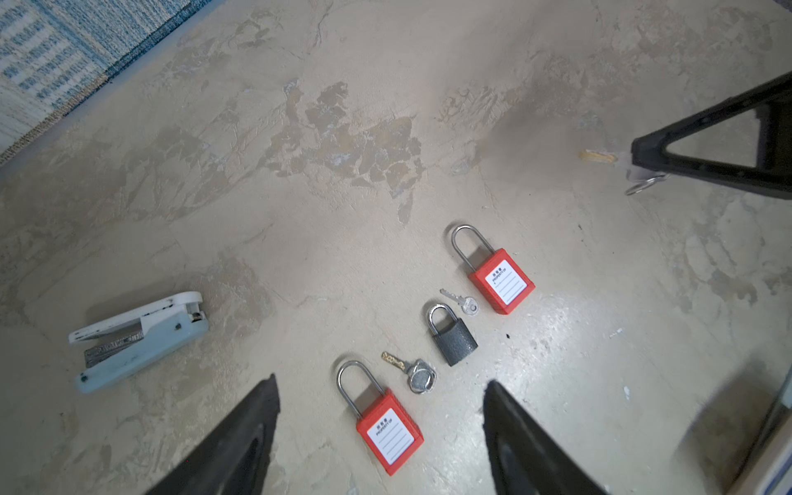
### Fingertips: closer than 30 in to the brass key at 596,156?
[1] No
[2] Yes
[2]

